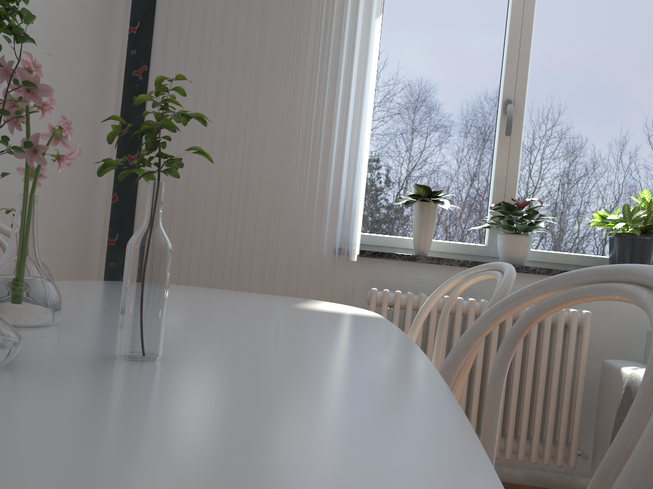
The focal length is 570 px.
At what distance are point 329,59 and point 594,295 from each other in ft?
7.01

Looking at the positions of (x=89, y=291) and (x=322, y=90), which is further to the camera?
(x=322, y=90)

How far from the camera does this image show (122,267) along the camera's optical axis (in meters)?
2.66

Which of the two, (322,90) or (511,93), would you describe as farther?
(511,93)

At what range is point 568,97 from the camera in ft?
8.80

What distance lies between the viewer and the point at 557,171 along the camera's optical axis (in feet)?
8.81

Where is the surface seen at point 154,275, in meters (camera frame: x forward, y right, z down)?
(0.57, -0.17, 0.02)

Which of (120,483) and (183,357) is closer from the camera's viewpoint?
(120,483)

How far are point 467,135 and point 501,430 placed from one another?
1.37m

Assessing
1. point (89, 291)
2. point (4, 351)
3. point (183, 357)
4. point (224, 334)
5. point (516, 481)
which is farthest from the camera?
point (516, 481)

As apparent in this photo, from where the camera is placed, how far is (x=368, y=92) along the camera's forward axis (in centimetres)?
244

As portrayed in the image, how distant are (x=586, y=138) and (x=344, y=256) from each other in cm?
130

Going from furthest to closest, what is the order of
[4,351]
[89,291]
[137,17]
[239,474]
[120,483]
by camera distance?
[137,17]
[89,291]
[4,351]
[239,474]
[120,483]

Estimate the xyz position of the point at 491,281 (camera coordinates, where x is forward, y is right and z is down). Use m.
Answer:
(2.46, 0.72, 0.12)

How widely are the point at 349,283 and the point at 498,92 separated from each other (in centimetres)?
120

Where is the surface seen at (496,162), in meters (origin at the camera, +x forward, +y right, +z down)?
(2.68, 0.80, -0.44)

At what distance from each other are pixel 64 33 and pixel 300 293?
1400 millimetres

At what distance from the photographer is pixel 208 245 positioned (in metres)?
2.52

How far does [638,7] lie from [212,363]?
2.89m

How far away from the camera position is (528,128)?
2699 millimetres

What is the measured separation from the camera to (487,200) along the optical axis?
272 centimetres

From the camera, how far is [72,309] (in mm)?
899

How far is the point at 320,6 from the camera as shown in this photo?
247 centimetres
